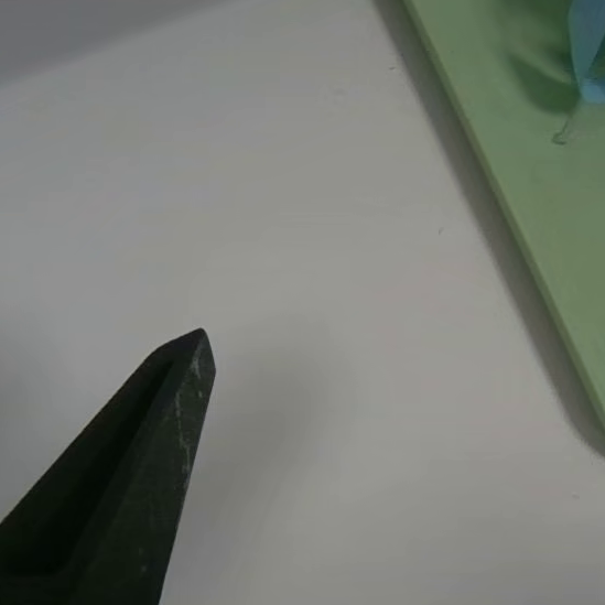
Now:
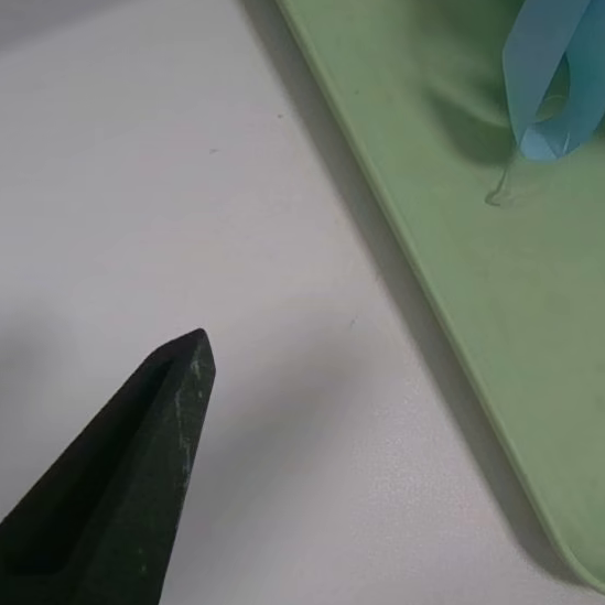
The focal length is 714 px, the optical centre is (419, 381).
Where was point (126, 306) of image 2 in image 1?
[266, 206]
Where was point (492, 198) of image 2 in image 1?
[558, 138]
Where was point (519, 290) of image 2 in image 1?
[578, 212]
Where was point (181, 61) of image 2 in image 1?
[317, 24]
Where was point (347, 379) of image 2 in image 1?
[435, 275]
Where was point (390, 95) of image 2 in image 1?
[478, 55]
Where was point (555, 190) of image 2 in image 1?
out of view
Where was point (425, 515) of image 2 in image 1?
[495, 391]
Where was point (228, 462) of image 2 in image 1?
[338, 333]
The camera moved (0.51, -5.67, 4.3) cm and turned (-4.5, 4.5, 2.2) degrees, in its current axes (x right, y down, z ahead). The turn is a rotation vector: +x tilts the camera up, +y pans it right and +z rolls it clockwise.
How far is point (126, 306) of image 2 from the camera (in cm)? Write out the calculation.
Same point in image 1: (266, 206)
Lens distortion: small
With the camera's turn undone = (266, 206) rotated by (4.5, -4.5, -2.2) degrees = (194, 148)
Shift in y = 148 - 306 = -158 px
Pixels from centre = 148 - 381 = -233 px
Depth = (focal length · move down - pixels from centre · move ahead) / shift = (714 · (-5.67) - (-233) · 4.3) / (-158) = (-4048.38 - (-1001.9)) / (-158) = -3046.48 / (-158) = 19.3 cm
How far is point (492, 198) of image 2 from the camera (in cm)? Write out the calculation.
Same point in image 1: (558, 138)
Lens distortion: small
With the camera's turn undone = (558, 138) rotated by (4.5, -4.5, -2.2) degrees = (493, 73)
Shift in y = 73 - 198 = -125 px
Pixels from centre = 73 - 381 = -308 px
Depth = (focal length · move down - pixels from centre · move ahead) / shift = (714 · (-5.67) - (-308) · 4.3) / (-125) = (-4048.38 - (-1324.4)) / (-125) = -2723.98 / (-125) = 21.8 cm
